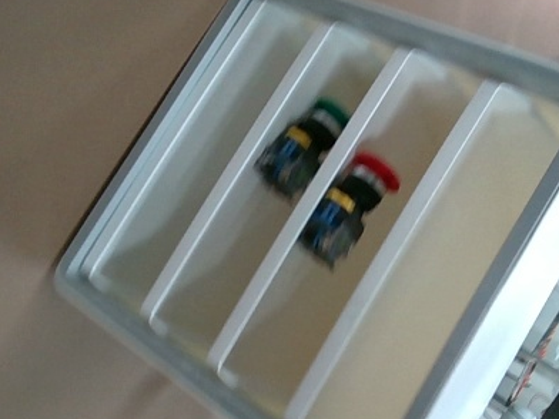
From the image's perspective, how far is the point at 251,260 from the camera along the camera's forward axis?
0.398 m

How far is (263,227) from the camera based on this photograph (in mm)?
408

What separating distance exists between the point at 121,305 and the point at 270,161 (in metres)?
0.146

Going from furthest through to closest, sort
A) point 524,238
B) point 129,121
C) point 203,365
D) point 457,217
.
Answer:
1. point 129,121
2. point 203,365
3. point 457,217
4. point 524,238

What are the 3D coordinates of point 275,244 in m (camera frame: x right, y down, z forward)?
(-0.002, 0.023, 0.362)

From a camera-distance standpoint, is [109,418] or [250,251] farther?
[109,418]

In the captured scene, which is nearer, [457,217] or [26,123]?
[457,217]

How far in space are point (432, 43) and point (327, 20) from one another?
0.278 feet

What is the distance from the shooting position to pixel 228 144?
0.438 metres

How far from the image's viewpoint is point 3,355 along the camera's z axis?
43.7cm

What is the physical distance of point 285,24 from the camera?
43.1 cm

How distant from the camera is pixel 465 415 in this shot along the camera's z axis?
0.397m

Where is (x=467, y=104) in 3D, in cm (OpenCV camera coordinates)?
(12.2, -6.8, 35.4)

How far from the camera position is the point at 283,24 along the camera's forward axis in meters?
0.432

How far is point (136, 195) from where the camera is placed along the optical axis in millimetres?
429

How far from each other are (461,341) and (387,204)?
11.1 cm

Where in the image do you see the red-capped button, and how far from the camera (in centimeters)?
[370,177], 36.2 centimeters

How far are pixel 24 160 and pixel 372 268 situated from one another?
236 millimetres
